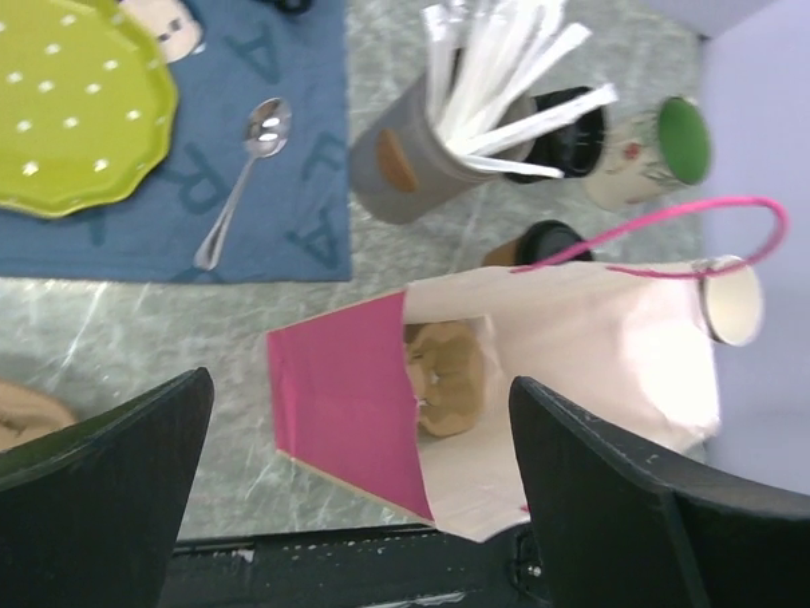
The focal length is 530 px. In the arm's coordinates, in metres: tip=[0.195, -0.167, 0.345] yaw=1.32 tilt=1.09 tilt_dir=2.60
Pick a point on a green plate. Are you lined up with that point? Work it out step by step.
Green plate: at (64, 89)
Spot straight below the gripper: (183, 386)
Error right in the picture ≈ -0.105 m
Error up in the picture ≈ 0.232 m
Picture right, in the arm's axes = (cos(yaw), sin(yaw)) = (cos(1.32), sin(1.32)) = (0.248, 0.969)
Picture up, in the arm's axes = (-sin(yaw), cos(yaw)) = (-0.969, 0.248)
Move = error right · picture right + error up · picture up = -0.105 · (0.248, 0.969) + 0.232 · (-0.969, 0.248) = (-0.251, -0.044) m
Goal = tip + move = (0.195, -0.167) + (-0.251, -0.044) = (-0.056, -0.211) m
Length of the move = √((-0.251)² + (-0.044)²) = 0.255 m
Lined up (within 0.02 m)? 0.255 ≥ 0.02, so no
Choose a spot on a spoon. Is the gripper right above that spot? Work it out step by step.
Spoon: at (267, 131)
Spot straight below the gripper: (183, 386)
Error right in the picture ≈ 0.056 m
Error up in the picture ≈ 0.232 m
Picture right, in the arm's axes = (cos(yaw), sin(yaw)) = (cos(1.32), sin(1.32)) = (0.248, 0.969)
Picture up, in the arm's axes = (-sin(yaw), cos(yaw)) = (-0.969, 0.248)
Move = error right · picture right + error up · picture up = 0.056 · (0.248, 0.969) + 0.232 · (-0.969, 0.248) = (-0.211, 0.112) m
Goal = tip + move = (0.195, -0.167) + (-0.211, 0.112) = (-0.016, -0.055) m
Length of the move = √((-0.211)² + 0.112²) = 0.239 m
Lined up (within 0.02 m)? 0.239 ≥ 0.02, so no
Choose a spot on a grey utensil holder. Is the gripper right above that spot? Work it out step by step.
Grey utensil holder: at (403, 172)
Spot straight below the gripper: (183, 386)
Error right in the picture ≈ 0.150 m
Error up in the picture ≈ 0.181 m
Picture right, in the arm's axes = (cos(yaw), sin(yaw)) = (cos(1.32), sin(1.32)) = (0.248, 0.969)
Picture up, in the arm's axes = (-sin(yaw), cos(yaw)) = (-0.969, 0.248)
Move = error right · picture right + error up · picture up = 0.150 · (0.248, 0.969) + 0.181 · (-0.969, 0.248) = (-0.138, 0.190) m
Goal = tip + move = (0.195, -0.167) + (-0.138, 0.190) = (0.057, 0.023) m
Length of the move = √((-0.138)² + 0.190²) = 0.235 m
Lined up (within 0.02 m)? 0.235 ≥ 0.02, so no
